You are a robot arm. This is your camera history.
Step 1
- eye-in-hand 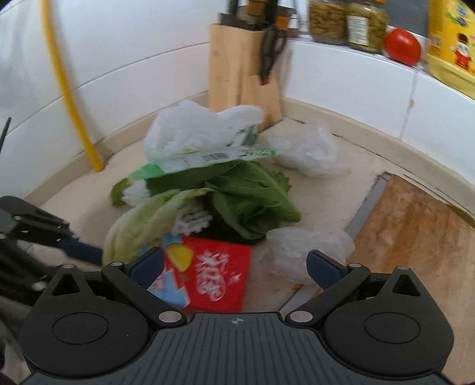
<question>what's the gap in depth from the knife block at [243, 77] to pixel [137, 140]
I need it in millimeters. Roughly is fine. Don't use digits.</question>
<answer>Ninety-three millimetres</answer>
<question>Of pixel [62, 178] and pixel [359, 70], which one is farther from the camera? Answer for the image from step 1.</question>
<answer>Pixel [62, 178]</answer>
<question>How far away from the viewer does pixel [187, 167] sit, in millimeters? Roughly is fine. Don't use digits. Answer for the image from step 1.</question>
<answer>One hundred ninety-one millimetres</answer>
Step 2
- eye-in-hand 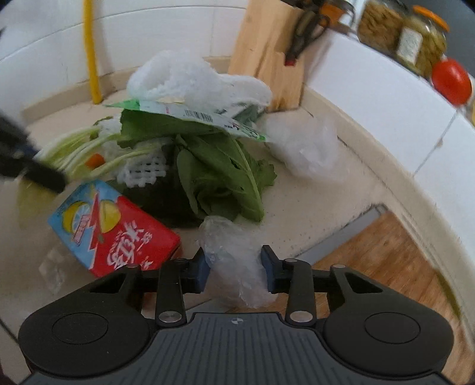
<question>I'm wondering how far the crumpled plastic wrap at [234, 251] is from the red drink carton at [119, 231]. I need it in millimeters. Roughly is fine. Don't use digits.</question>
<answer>Ninety-three millimetres</answer>
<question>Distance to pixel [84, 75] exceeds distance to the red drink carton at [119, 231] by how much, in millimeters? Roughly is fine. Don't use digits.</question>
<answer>One hundred sixty-two millimetres</answer>
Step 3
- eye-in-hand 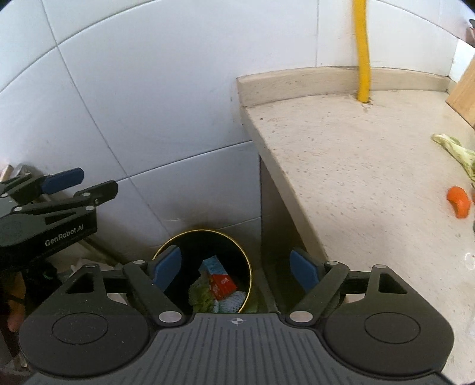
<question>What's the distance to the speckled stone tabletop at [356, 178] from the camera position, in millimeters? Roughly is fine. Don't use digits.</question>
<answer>One hundred ninety-three millimetres</answer>
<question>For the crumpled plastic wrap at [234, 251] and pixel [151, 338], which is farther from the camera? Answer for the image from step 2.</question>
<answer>The crumpled plastic wrap at [234, 251]</answer>
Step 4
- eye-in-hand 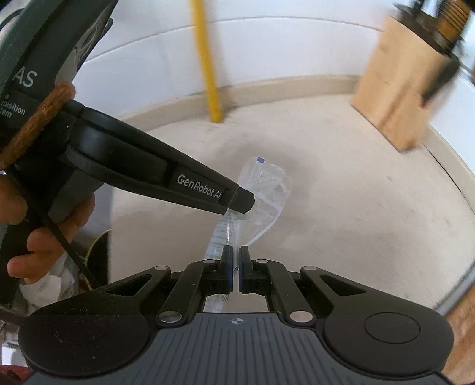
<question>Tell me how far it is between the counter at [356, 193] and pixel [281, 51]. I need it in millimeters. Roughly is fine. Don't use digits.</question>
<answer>Three hundred twenty-nine millimetres</answer>
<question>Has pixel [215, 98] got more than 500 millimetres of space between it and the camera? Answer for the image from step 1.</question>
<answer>Nope</answer>
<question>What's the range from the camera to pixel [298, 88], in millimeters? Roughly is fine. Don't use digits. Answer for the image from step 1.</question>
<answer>Three hundred ninety-three millimetres</answer>
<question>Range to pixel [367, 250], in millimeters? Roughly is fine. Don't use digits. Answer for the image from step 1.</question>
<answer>One hundred eighty-six millimetres</answer>
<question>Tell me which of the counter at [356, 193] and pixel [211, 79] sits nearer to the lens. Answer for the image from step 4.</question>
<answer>The counter at [356, 193]</answer>
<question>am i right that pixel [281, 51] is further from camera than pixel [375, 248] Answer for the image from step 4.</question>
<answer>Yep</answer>
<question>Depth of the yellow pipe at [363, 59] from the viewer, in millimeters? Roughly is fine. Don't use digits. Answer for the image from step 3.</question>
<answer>Two hundred thirty millimetres</answer>
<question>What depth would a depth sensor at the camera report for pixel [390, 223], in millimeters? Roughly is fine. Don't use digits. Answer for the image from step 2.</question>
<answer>Two hundred twelve millimetres</answer>
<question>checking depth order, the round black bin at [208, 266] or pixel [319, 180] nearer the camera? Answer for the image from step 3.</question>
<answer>Pixel [319, 180]</answer>
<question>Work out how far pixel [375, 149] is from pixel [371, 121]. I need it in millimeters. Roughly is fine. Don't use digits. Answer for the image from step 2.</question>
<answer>Forty-six millimetres</answer>
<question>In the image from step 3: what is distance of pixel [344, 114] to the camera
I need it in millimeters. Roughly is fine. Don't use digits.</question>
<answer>Two hundred fifty-five millimetres</answer>
